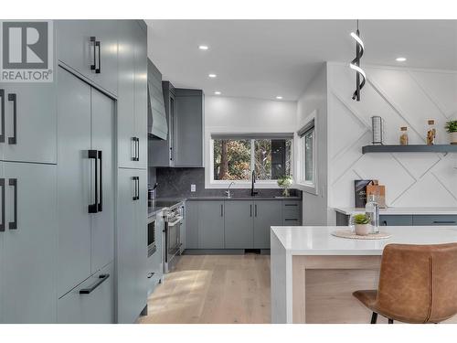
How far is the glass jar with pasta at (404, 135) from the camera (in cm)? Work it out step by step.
Endpoints: (403, 126), (403, 145)
Physical span ≈ 20.5 cm
Span in the image = 145 - 126 = 19 px
Focal length ≈ 380 px
Distance from the camera = focal length · physical span / span in the image = 380 · 20.5 / 19 = 410.0 cm
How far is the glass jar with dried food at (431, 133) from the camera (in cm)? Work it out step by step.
Endpoints: (432, 119), (430, 144)
Physical span ≈ 27.9 cm
Span in the image = √((432 - 430)² + (144 - 119)²) = 25 px
Distance from the camera = focal length · physical span / span in the image = 380 · 27.9 / 25 = 424.1 cm
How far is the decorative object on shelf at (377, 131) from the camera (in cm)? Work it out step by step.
Endpoints: (377, 115), (377, 144)
Physical span ≈ 30.7 cm
Span in the image = 144 - 115 = 29 px
Distance from the camera = focal length · physical span / span in the image = 380 · 30.7 / 29 = 402.3 cm
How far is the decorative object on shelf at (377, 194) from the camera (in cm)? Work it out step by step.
Endpoints: (379, 182), (379, 207)
Physical span ≈ 27.1 cm
Span in the image = 207 - 182 = 25 px
Distance from the camera = focal length · physical span / span in the image = 380 · 27.1 / 25 = 411.9 cm
